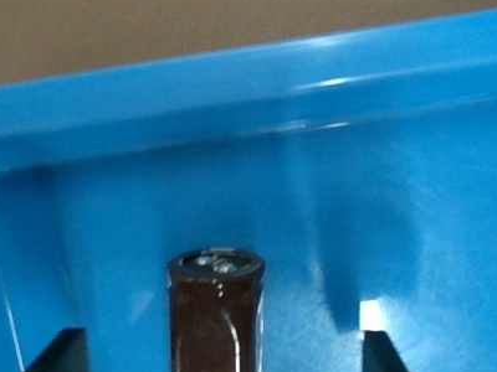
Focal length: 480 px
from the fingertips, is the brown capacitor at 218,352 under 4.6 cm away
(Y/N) Y
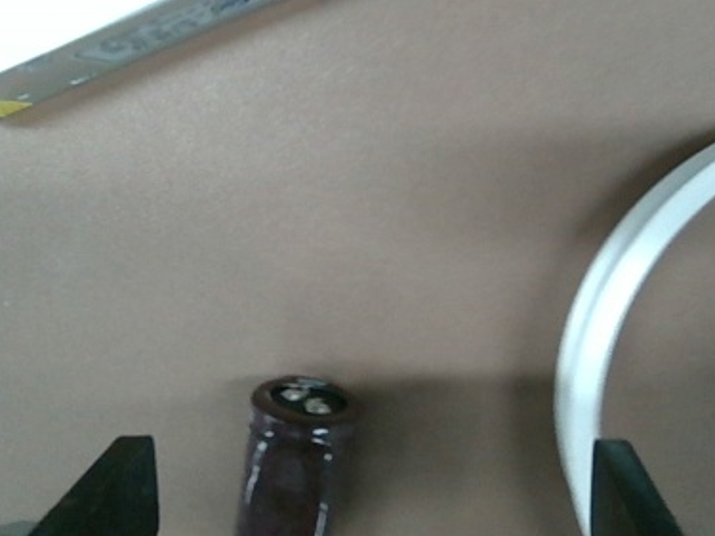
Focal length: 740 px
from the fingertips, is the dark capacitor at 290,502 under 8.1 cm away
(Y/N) Y
